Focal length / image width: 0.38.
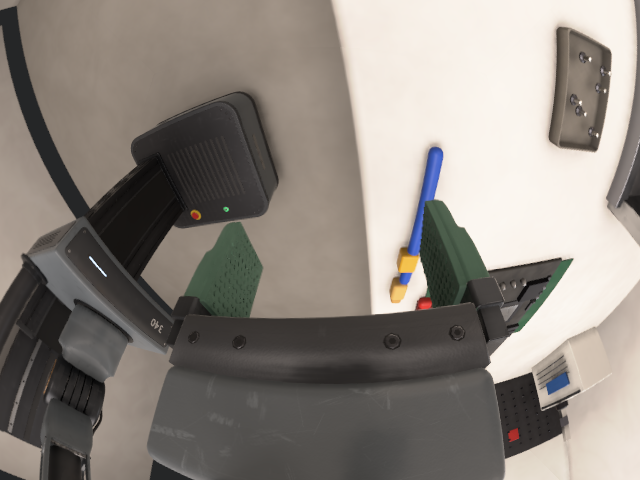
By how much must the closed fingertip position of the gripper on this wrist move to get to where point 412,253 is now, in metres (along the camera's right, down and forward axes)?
(0.117, 0.019, 0.184)

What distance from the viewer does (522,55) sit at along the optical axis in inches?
5.50

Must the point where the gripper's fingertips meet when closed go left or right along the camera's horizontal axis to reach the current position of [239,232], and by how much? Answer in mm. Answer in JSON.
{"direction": "left", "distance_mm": 49}

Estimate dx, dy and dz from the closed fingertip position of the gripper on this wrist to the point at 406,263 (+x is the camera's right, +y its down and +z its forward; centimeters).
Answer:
(11.2, 3.3, 19.3)

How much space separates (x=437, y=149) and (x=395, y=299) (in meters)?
0.25

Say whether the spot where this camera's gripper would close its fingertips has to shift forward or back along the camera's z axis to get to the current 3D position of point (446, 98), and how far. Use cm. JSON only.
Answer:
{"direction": "forward", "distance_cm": 6.3}

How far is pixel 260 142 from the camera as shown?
0.83 metres

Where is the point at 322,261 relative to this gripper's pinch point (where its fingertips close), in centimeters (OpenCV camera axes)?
(0.7, 12.6, 129.8)

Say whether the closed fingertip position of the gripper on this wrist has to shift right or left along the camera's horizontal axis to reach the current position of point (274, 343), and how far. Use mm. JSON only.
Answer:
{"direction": "left", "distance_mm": 20}

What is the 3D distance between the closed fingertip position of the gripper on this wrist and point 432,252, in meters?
0.05

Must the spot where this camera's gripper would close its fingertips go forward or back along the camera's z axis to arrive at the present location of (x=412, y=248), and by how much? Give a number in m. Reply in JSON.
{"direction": "forward", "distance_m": 0.179}

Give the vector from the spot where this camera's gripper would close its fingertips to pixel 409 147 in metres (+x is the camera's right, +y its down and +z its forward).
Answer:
(0.087, -0.097, 0.105)

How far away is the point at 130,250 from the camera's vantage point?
605 mm

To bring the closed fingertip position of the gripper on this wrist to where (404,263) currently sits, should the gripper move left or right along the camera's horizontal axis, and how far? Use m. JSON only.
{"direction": "right", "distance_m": 0.109}

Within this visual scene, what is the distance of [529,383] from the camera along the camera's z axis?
94.2cm

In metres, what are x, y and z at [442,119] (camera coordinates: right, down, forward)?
(0.126, -0.124, 0.210)

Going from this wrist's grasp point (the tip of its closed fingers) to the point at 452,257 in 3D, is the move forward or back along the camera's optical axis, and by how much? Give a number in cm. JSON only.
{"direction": "back", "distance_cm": 4.9}

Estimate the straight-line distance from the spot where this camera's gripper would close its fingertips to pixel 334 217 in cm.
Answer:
108.3
